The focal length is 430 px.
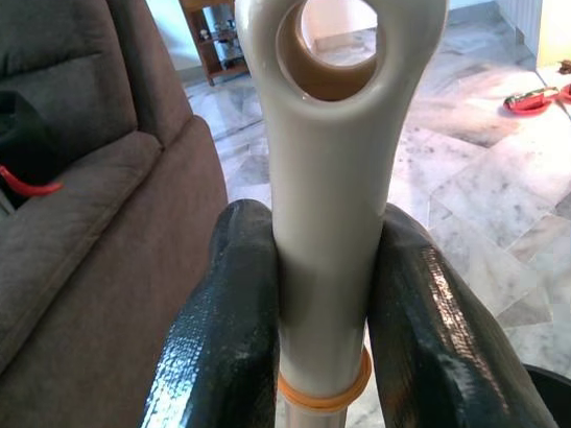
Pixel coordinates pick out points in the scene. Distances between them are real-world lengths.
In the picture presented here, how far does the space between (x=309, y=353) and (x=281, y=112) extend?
0.055m

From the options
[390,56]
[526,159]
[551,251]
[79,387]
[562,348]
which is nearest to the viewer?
[390,56]

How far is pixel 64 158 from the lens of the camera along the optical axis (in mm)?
855

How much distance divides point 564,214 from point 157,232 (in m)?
1.014

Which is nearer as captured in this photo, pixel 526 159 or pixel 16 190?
pixel 16 190

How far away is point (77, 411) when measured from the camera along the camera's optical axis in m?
0.649

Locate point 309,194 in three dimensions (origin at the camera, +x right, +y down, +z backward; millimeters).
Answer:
(4, -3, -69)

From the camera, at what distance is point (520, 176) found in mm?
1267

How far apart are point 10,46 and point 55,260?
47.7 cm

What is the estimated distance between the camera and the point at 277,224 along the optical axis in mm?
79

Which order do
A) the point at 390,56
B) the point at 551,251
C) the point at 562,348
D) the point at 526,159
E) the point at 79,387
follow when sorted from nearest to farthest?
the point at 390,56
the point at 79,387
the point at 562,348
the point at 551,251
the point at 526,159

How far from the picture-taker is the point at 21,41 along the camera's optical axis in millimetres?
819

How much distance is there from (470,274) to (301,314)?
104.8cm

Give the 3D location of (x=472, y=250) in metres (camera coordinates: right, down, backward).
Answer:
(0.476, 0.092, -1.092)

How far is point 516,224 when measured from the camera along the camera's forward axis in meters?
1.118

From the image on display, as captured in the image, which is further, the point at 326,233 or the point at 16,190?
the point at 16,190

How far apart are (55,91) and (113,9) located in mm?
215

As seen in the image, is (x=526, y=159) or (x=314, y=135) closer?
(x=314, y=135)

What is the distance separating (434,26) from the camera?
0.198 feet

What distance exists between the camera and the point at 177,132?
101.3 cm

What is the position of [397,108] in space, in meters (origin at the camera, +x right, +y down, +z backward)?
(0.017, -0.016, -0.063)

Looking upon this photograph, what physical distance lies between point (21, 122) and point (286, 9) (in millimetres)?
858

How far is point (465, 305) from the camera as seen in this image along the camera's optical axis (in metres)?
0.064
